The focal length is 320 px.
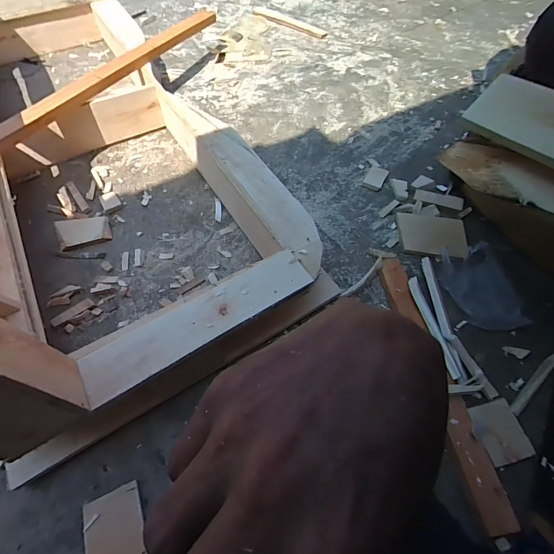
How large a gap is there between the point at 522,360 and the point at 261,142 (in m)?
1.028

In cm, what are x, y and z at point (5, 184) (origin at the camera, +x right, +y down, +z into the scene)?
(-69.8, -23.7, 83.0)

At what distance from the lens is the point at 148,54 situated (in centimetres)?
113.3

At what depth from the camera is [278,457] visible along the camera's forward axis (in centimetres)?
9.9

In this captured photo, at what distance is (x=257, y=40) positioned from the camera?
1554 millimetres

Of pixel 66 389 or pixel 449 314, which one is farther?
pixel 449 314

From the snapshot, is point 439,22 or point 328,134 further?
point 439,22

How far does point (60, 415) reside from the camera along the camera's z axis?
1.554 feet

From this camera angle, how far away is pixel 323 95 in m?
1.309

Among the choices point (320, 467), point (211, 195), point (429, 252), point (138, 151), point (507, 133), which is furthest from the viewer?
point (138, 151)

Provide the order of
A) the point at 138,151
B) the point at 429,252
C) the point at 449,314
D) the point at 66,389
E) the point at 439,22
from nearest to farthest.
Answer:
the point at 66,389 < the point at 449,314 < the point at 429,252 < the point at 138,151 < the point at 439,22

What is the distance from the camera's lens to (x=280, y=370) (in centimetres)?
12.5

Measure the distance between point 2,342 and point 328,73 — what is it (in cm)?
149.5

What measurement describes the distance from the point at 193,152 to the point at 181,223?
0.290m

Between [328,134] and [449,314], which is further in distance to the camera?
[328,134]

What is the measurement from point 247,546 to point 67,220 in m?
1.074

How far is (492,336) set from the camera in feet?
2.724

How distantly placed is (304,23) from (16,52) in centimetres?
134.2

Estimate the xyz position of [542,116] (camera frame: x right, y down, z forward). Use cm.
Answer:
(47.9, -29.0, 58.4)

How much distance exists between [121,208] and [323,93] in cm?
91.6

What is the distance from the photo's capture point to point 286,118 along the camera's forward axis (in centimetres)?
124.1

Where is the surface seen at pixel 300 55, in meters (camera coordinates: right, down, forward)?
(0.106, -1.016, 1.484)

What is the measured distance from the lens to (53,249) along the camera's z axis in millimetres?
906
